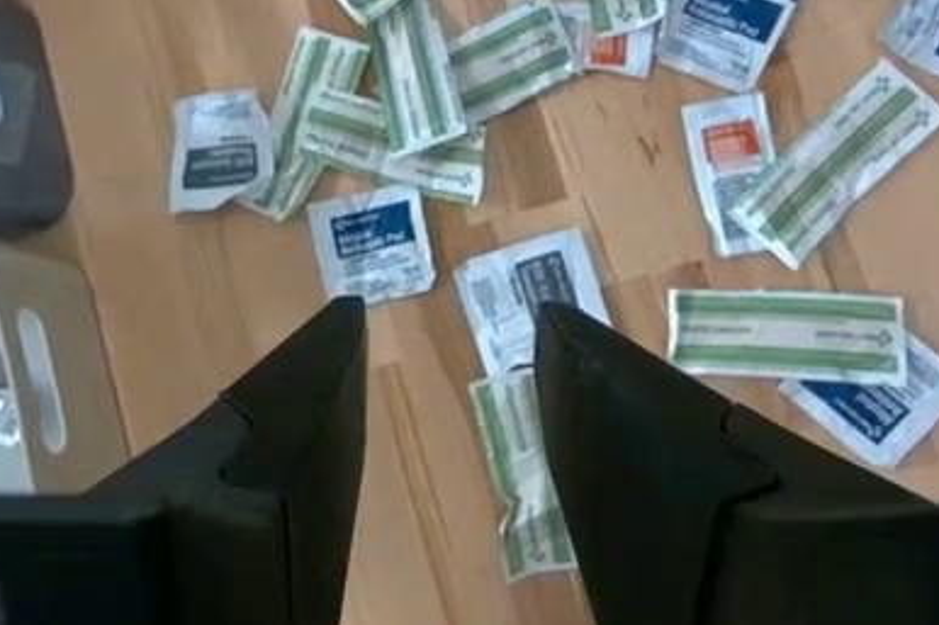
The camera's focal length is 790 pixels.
If I poke the green-and-white strip packet at (884, 117) on its left side, will it slide toward the centre of the photo?
Answer: no
When listing objects in order starting from the image's left edge, does the green-and-white strip packet at (884, 117) come after or before the gripper?
Answer: after
